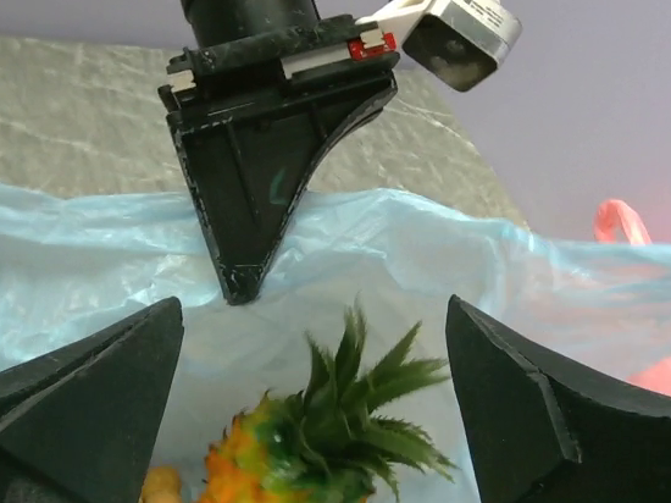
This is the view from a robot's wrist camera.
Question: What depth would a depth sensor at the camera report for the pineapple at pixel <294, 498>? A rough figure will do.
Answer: 0.25 m

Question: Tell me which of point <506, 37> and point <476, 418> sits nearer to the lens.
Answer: point <476, 418>

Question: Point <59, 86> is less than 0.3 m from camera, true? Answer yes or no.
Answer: no

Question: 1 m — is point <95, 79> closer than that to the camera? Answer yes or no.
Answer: yes

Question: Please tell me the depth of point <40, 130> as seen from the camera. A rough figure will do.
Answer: 0.48 m

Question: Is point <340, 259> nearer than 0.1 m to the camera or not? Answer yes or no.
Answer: no

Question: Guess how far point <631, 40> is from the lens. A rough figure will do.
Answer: 0.51 m

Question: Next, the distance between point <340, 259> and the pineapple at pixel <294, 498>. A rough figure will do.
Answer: 0.13 m

